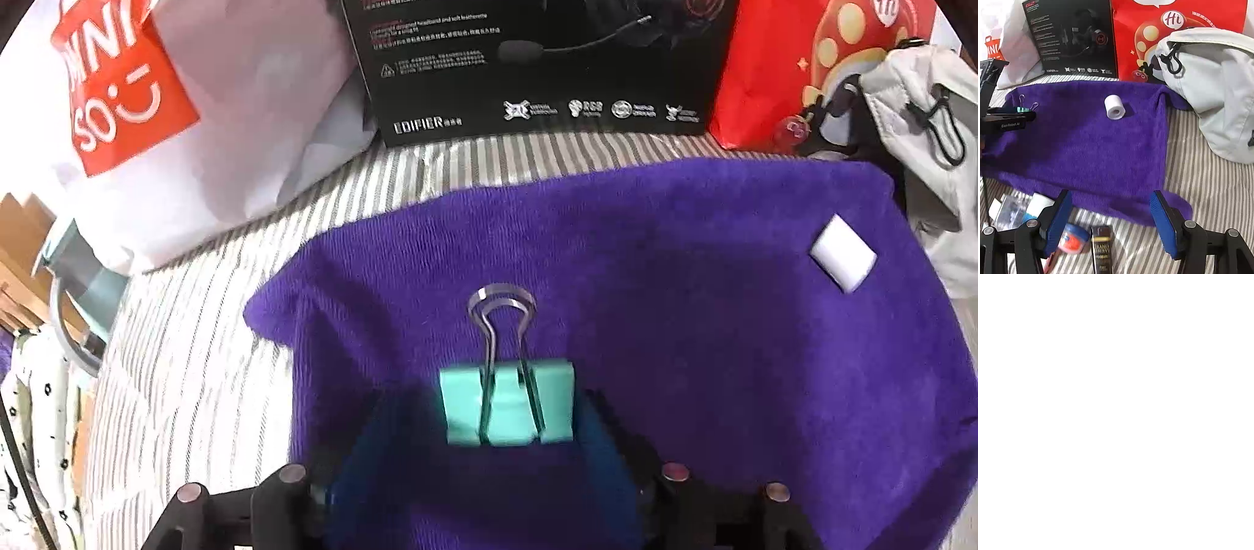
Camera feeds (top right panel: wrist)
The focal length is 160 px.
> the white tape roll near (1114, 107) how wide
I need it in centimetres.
2.8 cm
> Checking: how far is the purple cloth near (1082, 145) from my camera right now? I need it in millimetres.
236 mm
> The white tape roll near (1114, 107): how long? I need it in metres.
0.043 m
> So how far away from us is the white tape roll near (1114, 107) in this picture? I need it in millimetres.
235 mm
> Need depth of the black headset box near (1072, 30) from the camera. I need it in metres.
0.245 m
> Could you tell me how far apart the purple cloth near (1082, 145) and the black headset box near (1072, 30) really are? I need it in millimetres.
245 mm
